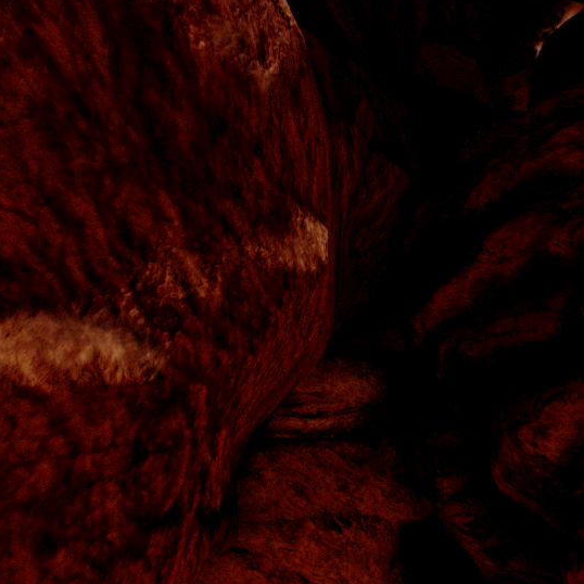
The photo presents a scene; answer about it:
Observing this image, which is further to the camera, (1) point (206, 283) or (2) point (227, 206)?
(2) point (227, 206)

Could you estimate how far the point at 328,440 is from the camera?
25.6 feet

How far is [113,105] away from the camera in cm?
170

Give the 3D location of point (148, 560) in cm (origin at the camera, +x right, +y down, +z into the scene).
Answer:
(-92, 171, 215)

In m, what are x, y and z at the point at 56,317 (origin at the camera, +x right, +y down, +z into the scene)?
(-1.02, 0.11, 1.47)

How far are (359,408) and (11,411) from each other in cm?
758

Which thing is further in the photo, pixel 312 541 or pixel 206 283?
pixel 312 541

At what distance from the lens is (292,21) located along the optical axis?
9.86 ft

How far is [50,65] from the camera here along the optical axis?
4.79 ft

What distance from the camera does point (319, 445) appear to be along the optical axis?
7.73 metres

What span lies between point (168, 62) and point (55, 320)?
1.52 meters

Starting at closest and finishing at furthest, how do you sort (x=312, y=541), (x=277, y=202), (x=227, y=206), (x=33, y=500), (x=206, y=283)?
(x=33, y=500), (x=206, y=283), (x=227, y=206), (x=277, y=202), (x=312, y=541)

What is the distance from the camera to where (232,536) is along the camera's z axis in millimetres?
5978

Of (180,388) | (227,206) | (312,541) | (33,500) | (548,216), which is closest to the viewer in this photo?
(33,500)

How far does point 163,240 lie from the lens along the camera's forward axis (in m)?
1.95

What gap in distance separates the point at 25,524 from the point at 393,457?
780cm

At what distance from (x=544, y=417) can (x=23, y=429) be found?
513 centimetres

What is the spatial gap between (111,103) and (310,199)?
199 centimetres

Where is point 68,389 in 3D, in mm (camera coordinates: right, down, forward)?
(-953, 415, 1444)

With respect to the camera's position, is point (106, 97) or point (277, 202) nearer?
point (106, 97)

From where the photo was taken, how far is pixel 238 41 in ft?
7.64

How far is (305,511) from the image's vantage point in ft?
23.6

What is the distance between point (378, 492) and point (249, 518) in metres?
2.81
